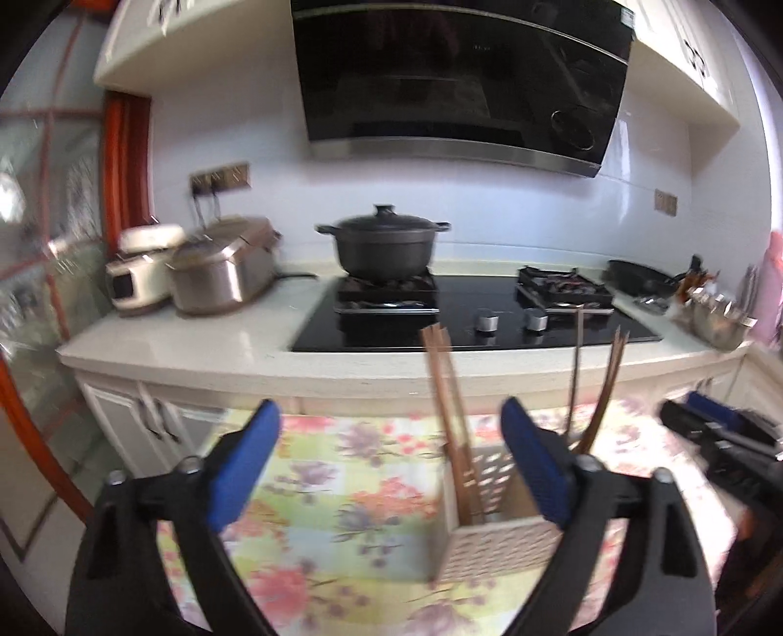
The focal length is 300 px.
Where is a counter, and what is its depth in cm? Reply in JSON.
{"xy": [195, 342], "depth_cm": 52.9}
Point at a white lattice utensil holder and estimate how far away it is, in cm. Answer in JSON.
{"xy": [495, 543], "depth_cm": 17.4}
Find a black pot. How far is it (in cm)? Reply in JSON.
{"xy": [384, 244], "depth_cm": 57.6}
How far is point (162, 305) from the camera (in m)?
0.700
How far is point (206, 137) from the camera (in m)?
0.777
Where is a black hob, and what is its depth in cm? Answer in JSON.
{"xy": [480, 318], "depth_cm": 52.7}
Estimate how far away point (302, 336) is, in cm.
53.4
